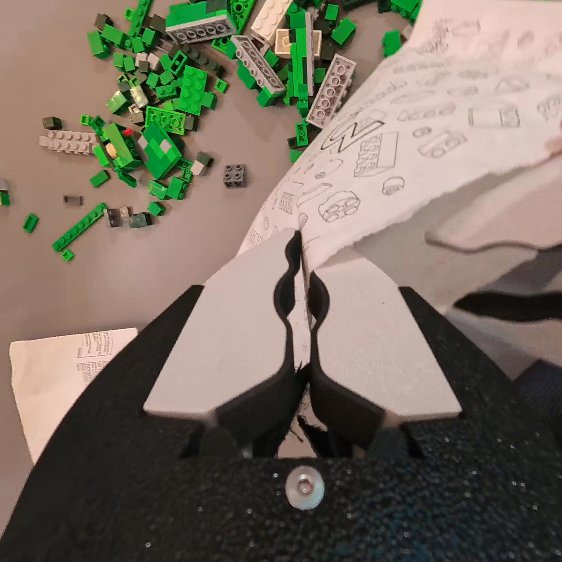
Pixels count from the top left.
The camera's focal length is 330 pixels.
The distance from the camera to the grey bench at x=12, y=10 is 26.9 centimeters.
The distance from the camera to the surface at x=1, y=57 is 28.0 centimeters.
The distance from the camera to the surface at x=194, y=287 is 9.8 centimeters.
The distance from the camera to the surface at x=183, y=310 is 9.0 centimeters.
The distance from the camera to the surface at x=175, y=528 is 4.9 centimeters.
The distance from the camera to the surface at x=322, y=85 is 22.0 centimeters.
